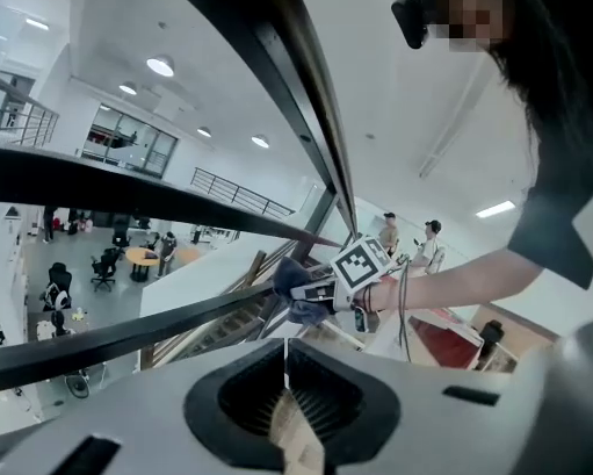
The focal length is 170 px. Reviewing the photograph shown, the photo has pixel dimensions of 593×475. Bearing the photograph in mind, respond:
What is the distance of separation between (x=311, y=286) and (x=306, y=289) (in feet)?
0.04

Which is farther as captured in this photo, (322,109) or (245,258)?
(245,258)

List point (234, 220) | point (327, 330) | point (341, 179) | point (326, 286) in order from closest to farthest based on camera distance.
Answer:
point (234, 220) → point (326, 286) → point (341, 179) → point (327, 330)

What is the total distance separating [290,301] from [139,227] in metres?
9.61

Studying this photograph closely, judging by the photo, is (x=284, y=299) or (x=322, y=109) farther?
(x=284, y=299)

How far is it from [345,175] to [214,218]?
0.45m

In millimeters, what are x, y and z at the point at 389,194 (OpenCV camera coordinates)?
(2777, -1307, 4927)

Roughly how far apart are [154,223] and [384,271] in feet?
32.20

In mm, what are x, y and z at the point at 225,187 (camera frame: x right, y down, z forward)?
(-2996, -2168, 7061)

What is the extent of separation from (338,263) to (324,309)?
11.4cm

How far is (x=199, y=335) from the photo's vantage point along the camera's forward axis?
2.69 metres

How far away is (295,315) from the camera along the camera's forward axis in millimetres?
349

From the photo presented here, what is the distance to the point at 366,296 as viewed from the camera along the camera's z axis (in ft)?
0.94

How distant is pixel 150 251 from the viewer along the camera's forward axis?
4561 mm

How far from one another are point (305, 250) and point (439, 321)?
1.862ft

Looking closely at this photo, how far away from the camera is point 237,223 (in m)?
0.24

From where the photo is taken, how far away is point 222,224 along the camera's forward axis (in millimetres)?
220

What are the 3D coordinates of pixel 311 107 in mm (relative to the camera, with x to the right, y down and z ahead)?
(24, -196, 234)

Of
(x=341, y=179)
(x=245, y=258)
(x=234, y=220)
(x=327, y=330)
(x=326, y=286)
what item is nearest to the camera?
(x=234, y=220)

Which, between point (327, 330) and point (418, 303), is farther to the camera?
point (327, 330)

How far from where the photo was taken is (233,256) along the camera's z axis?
293.4 centimetres

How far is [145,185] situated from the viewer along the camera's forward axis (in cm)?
11.6

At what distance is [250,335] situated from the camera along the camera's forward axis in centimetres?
60.8
